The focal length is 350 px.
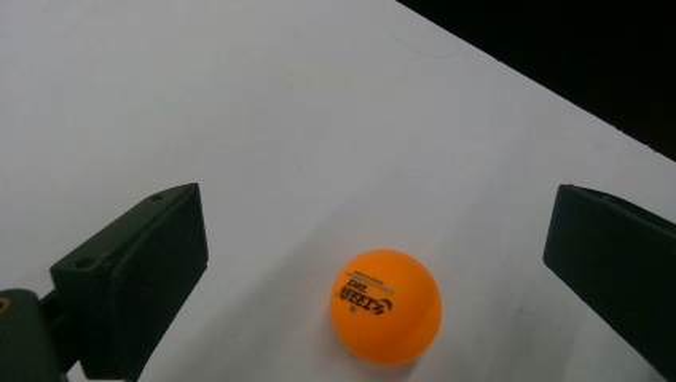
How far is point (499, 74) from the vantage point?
0.843 feet

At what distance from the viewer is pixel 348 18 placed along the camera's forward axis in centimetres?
25.9

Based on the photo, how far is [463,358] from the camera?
5.56 inches

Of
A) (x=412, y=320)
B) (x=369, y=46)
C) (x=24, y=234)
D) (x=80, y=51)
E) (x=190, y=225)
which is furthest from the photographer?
(x=369, y=46)

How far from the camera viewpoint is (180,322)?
0.13 m

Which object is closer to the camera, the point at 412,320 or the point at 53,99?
the point at 412,320

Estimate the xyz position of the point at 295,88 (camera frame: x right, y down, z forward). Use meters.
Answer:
(-0.026, -0.062, 0.209)

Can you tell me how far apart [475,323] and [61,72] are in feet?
0.79

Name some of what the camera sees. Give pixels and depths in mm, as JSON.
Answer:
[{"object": "orange ping-pong ball", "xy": [386, 307], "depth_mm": 109}]

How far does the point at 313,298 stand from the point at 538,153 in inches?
6.68

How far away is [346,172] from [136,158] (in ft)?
0.34

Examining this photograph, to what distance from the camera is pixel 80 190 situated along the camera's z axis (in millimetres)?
149

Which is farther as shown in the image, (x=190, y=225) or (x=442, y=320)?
(x=442, y=320)

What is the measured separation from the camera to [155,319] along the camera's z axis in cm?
6.8

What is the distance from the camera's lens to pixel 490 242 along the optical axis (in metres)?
0.17

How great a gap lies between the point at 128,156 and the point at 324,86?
11.5cm

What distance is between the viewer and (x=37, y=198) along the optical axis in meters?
0.14

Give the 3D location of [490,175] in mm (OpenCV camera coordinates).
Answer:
(88, -9, 199)
